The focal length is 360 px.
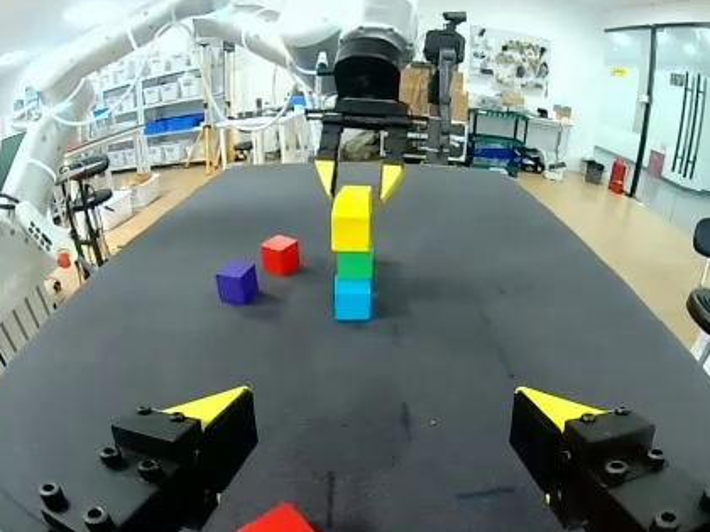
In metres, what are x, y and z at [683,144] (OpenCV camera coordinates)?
(3.670, -1.426, 2.571)

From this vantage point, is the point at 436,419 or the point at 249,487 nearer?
the point at 249,487

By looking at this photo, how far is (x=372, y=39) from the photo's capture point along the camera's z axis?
314 mm

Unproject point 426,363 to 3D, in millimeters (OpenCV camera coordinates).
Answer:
(53, 74, 259)

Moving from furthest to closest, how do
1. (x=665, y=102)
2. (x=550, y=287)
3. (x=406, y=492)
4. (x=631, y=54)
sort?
(x=631, y=54)
(x=665, y=102)
(x=550, y=287)
(x=406, y=492)

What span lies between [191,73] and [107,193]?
289.6cm

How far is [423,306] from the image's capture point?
1.071 ft

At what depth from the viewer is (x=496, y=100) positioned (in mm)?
4135

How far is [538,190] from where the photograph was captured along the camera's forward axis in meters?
3.51

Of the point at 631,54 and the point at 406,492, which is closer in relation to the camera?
the point at 406,492

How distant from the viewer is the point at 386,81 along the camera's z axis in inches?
12.90

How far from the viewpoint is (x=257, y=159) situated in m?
3.02

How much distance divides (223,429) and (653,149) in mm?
5016

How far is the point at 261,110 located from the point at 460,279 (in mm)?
2717

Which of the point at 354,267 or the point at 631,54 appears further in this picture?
the point at 631,54

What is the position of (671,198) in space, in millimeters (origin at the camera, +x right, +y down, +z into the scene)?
(3674, -820, 2899)

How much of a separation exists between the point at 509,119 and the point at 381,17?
14.675ft

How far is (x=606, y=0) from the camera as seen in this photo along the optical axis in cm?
292.3

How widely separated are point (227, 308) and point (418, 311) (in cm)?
17.9

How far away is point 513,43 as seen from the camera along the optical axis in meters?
3.76

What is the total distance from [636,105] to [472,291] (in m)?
5.06

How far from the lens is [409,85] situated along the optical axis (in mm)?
3530

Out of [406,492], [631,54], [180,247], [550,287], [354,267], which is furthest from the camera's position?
[631,54]
